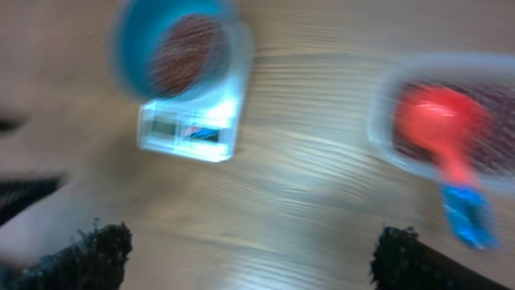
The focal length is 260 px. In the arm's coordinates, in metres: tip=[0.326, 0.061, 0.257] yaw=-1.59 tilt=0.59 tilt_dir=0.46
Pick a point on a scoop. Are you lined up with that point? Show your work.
Scoop: pixel (442, 119)
Spot straight below the gripper: (314, 187)
Error right in the image: about 0.134 m
Error up in the image: about 0.077 m
Image right, in the arm's axes = (cos(yaw), sin(yaw)) = (cos(-1.59), sin(-1.59)) = (-0.019, -1.000)
Image up, in the arm's axes = (-sin(yaw), cos(yaw)) = (1.000, -0.019)
Move = error right * image right + error up * image up = 0.134 * (-0.019, -1.000) + 0.077 * (1.000, -0.019) = (0.074, -0.135) m
Target = tip + move = (0.326, 0.061) + (0.074, -0.135) = (0.400, -0.074) m
Distance to move = sqrt(0.074^2 + (-0.135)^2) = 0.154 m
Lined up (within 0.02 m)? 0.154 >= 0.02, so no
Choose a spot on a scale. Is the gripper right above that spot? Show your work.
Scale: pixel (187, 127)
Spot straight below the gripper: (314, 187)
Error right in the image: about -0.188 m
Error up in the image: about 0.085 m
Image right, in the arm's axes = (cos(yaw), sin(yaw)) = (cos(-1.59), sin(-1.59)) = (-0.019, -1.000)
Image up, in the arm's axes = (-sin(yaw), cos(yaw)) = (1.000, -0.019)
Move = error right * image right + error up * image up = -0.188 * (-0.019, -1.000) + 0.085 * (1.000, -0.019) = (0.089, 0.186) m
Target = tip + move = (0.326, 0.061) + (0.089, 0.186) = (0.415, 0.247) m
Distance to move = sqrt(0.089^2 + 0.186^2) = 0.206 m
Lined up (within 0.02 m)? 0.206 >= 0.02, so no
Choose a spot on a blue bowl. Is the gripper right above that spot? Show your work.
Blue bowl: pixel (147, 17)
Spot straight below the gripper: (314, 187)
Error right in the image: about -0.217 m
Error up in the image: about 0.232 m
Image right, in the arm's axes = (cos(yaw), sin(yaw)) = (cos(-1.59), sin(-1.59)) = (-0.019, -1.000)
Image up, in the arm's axes = (-sin(yaw), cos(yaw)) = (1.000, -0.019)
Move = error right * image right + error up * image up = -0.217 * (-0.019, -1.000) + 0.232 * (1.000, -0.019) = (0.236, 0.213) m
Target = tip + move = (0.326, 0.061) + (0.236, 0.213) = (0.562, 0.274) m
Distance to move = sqrt(0.236^2 + 0.213^2) = 0.318 m
Lined up (within 0.02 m)? 0.318 >= 0.02, so no
